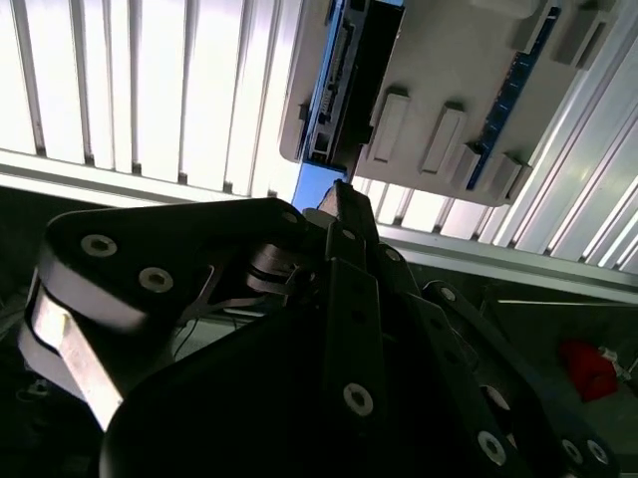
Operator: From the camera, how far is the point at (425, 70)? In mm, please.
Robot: 290 mm.
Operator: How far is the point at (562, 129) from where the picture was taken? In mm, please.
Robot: Around 322 mm.
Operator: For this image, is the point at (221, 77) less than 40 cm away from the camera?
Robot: yes
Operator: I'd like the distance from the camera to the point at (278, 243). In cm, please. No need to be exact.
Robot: About 11 cm.
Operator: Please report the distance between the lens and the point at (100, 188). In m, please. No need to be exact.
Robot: Its depth is about 0.35 m.
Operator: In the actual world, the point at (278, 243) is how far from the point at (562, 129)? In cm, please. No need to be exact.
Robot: Straight line: 31 cm.
